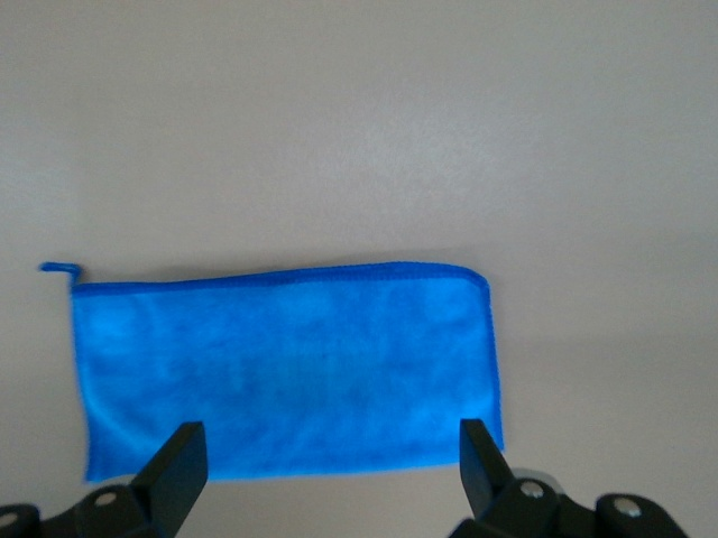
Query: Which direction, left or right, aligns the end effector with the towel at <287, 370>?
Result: left
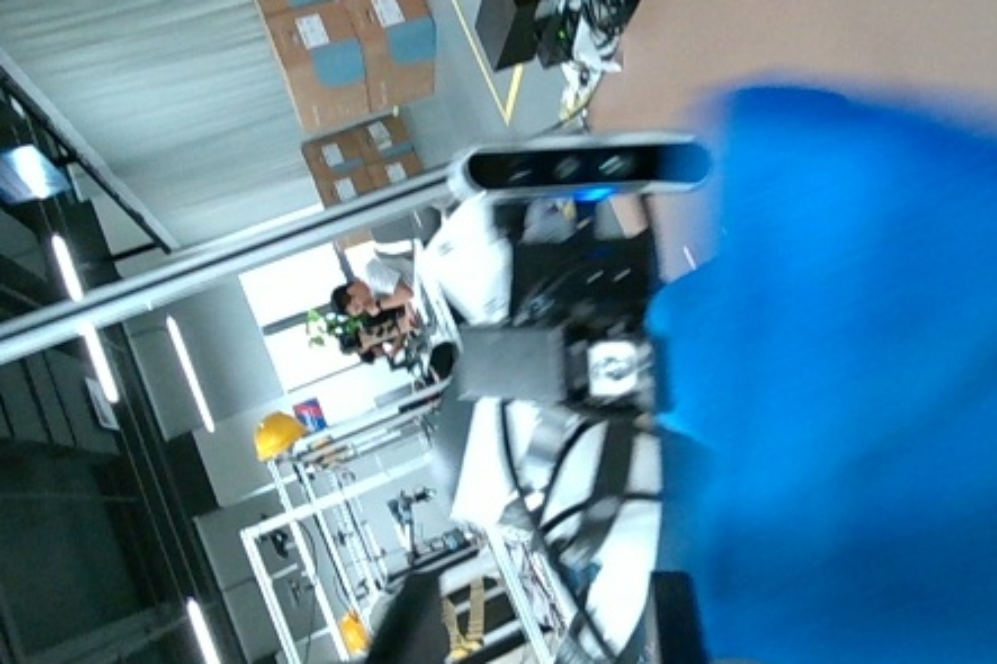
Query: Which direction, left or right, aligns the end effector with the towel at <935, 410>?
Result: right
